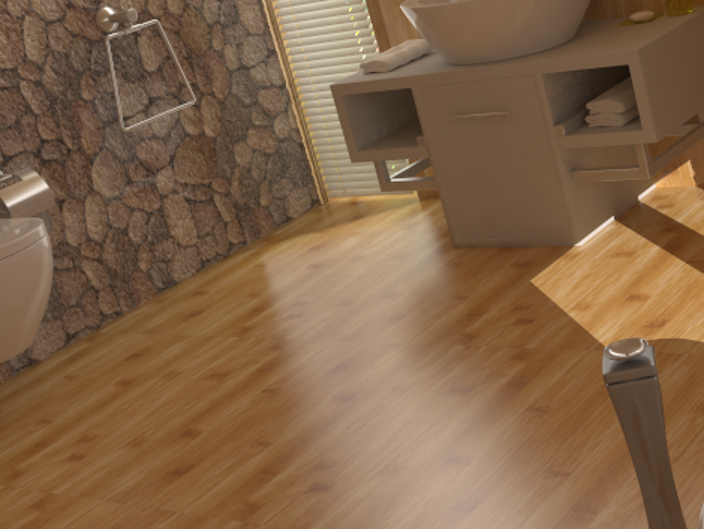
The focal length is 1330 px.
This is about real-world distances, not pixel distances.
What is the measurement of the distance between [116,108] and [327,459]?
187 cm

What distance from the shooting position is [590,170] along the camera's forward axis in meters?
3.81

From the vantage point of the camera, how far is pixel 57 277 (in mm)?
4299

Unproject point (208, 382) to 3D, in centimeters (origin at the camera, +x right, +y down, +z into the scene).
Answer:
(-38, 32, 369)

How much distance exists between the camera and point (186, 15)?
15.4 feet

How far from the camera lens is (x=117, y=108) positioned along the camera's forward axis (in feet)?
14.2

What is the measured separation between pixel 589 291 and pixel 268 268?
4.53ft

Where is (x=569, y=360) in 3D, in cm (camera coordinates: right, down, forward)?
(52, 23, 314)

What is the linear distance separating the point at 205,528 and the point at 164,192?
194 cm

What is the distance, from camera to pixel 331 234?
4760mm

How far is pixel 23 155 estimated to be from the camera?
13.8 feet

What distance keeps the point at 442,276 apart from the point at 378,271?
0.93 feet

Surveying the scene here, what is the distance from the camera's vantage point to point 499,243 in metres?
4.09

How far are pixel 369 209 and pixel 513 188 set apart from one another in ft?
3.50

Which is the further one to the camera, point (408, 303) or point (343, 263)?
point (343, 263)

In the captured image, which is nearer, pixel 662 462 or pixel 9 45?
pixel 662 462

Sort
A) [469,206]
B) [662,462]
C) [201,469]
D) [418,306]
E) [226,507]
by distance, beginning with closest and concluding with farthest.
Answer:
[662,462]
[226,507]
[201,469]
[418,306]
[469,206]

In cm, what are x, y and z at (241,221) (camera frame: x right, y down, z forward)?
(-39, -16, 487)

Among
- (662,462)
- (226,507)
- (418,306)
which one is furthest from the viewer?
(418,306)

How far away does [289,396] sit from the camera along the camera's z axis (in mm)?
3428

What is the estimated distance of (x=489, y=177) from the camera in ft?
13.2

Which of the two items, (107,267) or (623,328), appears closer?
(623,328)

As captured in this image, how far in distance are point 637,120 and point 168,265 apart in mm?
1740
